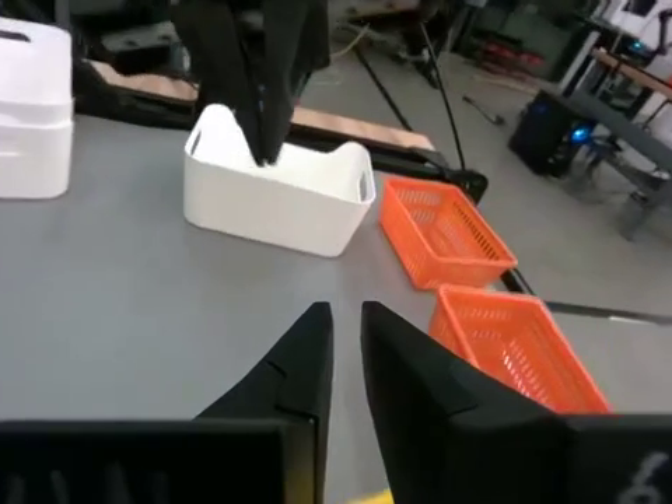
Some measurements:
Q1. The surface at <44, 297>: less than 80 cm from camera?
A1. Yep

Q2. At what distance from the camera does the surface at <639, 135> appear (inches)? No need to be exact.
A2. The depth is 115 in.

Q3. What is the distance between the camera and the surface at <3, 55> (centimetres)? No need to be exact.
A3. Approximately 46 cm.

